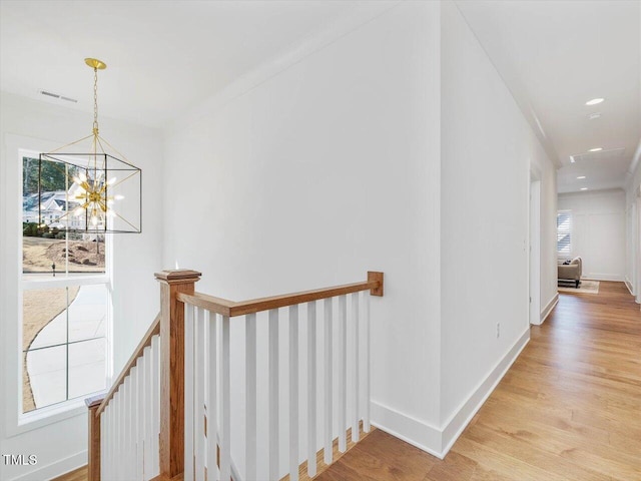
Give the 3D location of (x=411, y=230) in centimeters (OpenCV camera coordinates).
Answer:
(49, -5, 172)

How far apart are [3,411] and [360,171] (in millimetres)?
3935

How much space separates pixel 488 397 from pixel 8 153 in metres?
4.65

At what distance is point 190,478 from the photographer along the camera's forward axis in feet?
4.28

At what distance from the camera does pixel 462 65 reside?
6.22 ft

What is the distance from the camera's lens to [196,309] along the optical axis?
1305 millimetres

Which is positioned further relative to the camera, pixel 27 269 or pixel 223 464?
pixel 27 269

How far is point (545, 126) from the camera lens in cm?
381

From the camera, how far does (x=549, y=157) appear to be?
4969 millimetres

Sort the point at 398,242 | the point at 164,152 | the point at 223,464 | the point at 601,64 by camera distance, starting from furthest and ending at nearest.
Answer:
the point at 164,152
the point at 601,64
the point at 398,242
the point at 223,464

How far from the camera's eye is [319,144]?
221 centimetres

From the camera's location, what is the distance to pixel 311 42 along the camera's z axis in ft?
7.36

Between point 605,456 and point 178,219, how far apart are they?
4066mm

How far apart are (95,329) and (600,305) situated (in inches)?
294

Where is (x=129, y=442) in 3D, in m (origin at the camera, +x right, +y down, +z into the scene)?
(-1.05, 1.11, 1.76)

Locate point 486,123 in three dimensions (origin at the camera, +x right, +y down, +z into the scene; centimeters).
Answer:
(120, -84, 231)

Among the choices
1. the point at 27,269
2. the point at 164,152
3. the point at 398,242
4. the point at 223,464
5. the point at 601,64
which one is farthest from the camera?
the point at 164,152

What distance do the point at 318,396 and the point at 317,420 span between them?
148 millimetres

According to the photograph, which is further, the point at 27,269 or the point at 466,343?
the point at 27,269

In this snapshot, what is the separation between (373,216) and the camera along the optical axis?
189 centimetres

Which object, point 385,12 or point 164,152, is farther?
point 164,152

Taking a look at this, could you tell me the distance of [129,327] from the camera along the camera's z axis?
12.4ft

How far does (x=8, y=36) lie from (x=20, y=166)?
1.38 metres
